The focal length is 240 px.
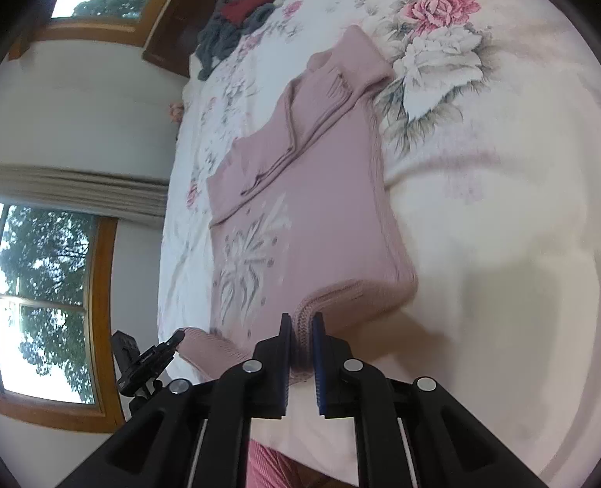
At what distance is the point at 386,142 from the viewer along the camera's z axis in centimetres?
21.7

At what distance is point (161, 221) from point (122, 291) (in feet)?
1.735

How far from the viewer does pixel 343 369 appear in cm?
7.2

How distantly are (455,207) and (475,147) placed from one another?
5.5 centimetres

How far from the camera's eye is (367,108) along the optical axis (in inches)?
9.39

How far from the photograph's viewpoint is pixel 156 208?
4.488ft

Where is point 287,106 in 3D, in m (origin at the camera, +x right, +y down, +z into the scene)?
(-0.023, -0.248, 0.379)

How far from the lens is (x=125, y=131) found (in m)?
1.342

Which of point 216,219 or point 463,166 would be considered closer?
point 463,166

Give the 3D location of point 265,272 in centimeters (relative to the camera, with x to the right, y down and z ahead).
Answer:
(-5.0, 4.2, 34.3)

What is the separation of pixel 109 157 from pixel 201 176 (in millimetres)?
1219

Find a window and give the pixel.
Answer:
[41,304]

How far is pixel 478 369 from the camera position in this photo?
0.400ft

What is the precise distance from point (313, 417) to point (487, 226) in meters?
0.271

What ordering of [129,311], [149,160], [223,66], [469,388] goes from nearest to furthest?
[469,388] → [223,66] → [129,311] → [149,160]

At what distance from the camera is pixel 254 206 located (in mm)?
421

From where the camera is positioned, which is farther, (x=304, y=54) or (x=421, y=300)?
(x=304, y=54)

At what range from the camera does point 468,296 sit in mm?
141
